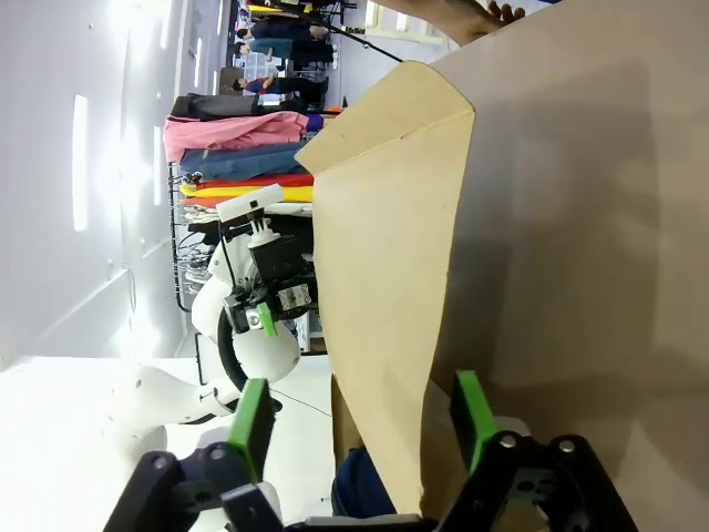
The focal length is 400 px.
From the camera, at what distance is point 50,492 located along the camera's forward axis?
1.31 metres

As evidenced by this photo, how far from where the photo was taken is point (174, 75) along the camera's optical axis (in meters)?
5.26

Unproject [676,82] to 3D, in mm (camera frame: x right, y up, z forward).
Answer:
(114, 68, 98)

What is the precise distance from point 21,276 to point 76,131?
4.459 ft

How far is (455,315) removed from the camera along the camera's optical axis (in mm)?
297

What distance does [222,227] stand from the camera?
0.45m

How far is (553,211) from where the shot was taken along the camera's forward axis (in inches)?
7.18

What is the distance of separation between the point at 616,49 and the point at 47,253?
3.09 meters

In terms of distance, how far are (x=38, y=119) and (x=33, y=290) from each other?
1.16 meters

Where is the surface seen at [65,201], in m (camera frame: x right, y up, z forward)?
(-2.224, 0.550, 2.483)

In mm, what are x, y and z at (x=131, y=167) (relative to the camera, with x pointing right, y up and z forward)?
(-2486, 1162, 3866)

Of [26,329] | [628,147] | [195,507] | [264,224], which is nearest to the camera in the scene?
[195,507]

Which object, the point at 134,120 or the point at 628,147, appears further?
the point at 134,120

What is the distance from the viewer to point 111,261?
340.3cm

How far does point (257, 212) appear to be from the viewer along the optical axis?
0.44 metres

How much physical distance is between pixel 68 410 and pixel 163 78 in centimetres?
480.2

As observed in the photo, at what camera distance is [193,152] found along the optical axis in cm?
174.3

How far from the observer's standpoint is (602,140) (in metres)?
0.14

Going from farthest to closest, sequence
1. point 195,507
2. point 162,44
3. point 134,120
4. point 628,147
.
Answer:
point 162,44 > point 134,120 > point 628,147 > point 195,507

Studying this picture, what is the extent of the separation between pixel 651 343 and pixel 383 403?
113 mm

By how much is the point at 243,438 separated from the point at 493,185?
0.20m

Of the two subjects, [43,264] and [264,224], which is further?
[43,264]
